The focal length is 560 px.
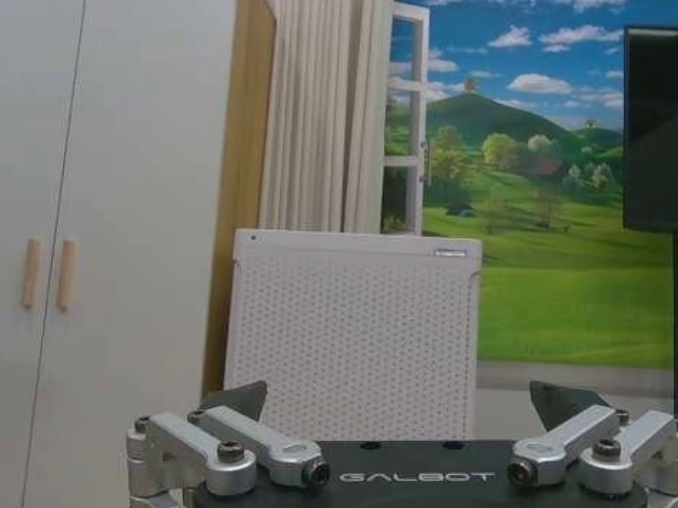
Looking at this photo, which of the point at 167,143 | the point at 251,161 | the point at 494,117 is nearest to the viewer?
the point at 167,143

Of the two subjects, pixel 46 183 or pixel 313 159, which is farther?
pixel 313 159

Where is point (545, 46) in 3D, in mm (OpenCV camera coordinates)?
(670, -673, 1793)

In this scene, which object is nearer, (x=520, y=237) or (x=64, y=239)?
(x=64, y=239)

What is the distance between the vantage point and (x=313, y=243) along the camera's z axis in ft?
4.135

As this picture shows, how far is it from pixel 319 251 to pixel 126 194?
497 millimetres

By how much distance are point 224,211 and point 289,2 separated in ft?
2.607

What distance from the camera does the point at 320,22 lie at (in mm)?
1758

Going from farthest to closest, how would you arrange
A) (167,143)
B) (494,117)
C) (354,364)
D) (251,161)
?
1. (494,117)
2. (251,161)
3. (167,143)
4. (354,364)

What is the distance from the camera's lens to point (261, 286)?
50.11 inches

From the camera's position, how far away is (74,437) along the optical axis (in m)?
1.319

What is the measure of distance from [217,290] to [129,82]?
22.16 inches

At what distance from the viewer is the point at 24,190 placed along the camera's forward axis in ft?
4.620

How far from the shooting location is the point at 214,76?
1.390 metres

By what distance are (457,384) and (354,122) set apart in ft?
2.862

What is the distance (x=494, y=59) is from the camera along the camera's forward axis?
5.943 feet

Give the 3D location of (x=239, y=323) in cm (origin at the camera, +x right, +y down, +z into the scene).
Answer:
(-22.3, 15.6, 127.1)

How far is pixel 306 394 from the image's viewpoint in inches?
48.42

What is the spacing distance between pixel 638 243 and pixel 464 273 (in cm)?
78.3

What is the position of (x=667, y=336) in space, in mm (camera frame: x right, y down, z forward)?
(985, 247, 1625)

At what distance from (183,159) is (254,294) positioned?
1.247 feet

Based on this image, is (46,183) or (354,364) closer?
(354,364)

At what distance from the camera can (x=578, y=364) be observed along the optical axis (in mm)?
1652
